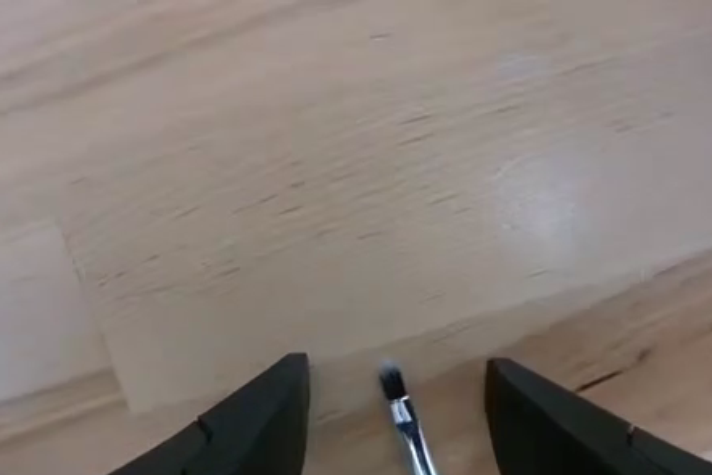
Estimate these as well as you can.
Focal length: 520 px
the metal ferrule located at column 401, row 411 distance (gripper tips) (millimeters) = 9
